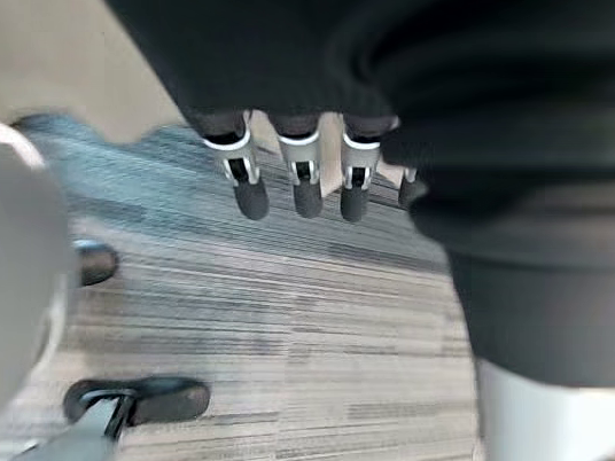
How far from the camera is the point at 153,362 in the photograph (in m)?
0.57

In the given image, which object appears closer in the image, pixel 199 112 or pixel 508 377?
pixel 508 377

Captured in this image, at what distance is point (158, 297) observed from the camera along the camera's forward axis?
572 mm

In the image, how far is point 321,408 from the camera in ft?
2.18

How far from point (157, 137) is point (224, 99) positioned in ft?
1.75

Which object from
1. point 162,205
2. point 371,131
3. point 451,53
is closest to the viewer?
point 451,53

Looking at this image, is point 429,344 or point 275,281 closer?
point 275,281

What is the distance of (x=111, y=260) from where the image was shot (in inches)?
21.44

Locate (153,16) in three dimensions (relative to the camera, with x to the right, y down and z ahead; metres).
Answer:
(-0.028, -0.040, 0.069)

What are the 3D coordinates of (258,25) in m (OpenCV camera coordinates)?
(-0.009, -0.037, 0.066)

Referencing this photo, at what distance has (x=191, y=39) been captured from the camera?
0.07 metres

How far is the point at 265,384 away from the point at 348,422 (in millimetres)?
198

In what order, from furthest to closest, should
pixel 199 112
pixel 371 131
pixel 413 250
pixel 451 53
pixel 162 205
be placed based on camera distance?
pixel 413 250 → pixel 162 205 → pixel 371 131 → pixel 199 112 → pixel 451 53

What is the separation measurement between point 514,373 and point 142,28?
0.326 ft

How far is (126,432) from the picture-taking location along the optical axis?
56.6 cm

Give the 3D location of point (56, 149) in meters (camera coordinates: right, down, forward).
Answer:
(-0.356, -0.114, 0.533)

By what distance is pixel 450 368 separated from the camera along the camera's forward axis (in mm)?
778

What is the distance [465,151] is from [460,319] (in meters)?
0.83

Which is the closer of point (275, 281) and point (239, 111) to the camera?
point (239, 111)

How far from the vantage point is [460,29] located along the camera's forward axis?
51mm

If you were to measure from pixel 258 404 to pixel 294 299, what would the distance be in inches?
7.78

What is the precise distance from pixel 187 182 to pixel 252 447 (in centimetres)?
48.2

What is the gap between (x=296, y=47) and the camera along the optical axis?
0.07m
